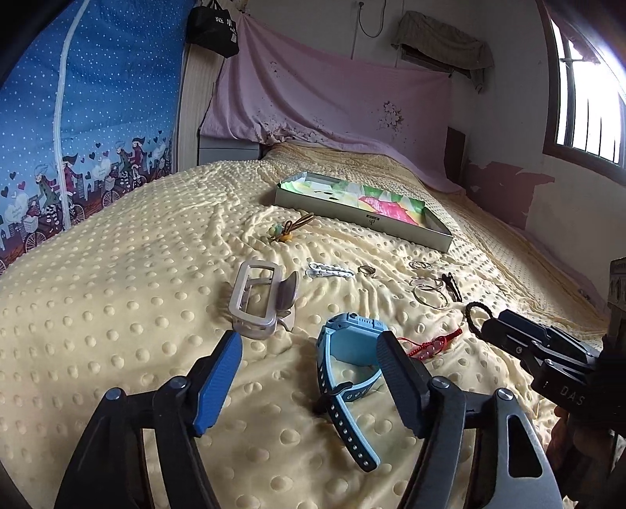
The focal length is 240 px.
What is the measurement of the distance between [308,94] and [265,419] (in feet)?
5.94

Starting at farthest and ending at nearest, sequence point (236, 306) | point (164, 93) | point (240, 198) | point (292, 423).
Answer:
point (164, 93) → point (240, 198) → point (236, 306) → point (292, 423)

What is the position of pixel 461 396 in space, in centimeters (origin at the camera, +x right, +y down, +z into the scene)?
(5.1, 4.1, 6.1)

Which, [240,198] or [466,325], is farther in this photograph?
[240,198]

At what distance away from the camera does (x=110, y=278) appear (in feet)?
0.56

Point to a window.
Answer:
(590, 98)

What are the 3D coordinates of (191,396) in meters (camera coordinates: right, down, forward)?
(-0.039, 0.040, 0.065)

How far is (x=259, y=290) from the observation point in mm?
217

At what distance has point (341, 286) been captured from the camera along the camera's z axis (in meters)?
0.24

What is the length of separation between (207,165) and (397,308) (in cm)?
63.4

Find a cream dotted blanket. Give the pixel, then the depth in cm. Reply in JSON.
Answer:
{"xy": [117, 298], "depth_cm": 15.4}

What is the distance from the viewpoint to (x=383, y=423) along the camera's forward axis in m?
0.12

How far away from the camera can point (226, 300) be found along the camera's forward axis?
0.20 metres

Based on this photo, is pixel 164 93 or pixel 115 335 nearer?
pixel 115 335

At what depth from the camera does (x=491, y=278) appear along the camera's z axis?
1.130 ft

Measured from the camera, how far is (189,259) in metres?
0.23

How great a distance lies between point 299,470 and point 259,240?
0.25 metres

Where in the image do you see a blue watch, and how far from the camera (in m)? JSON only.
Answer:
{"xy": [348, 344], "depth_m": 0.168}

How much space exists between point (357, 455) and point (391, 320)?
0.14 metres

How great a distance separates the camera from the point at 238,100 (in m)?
1.20
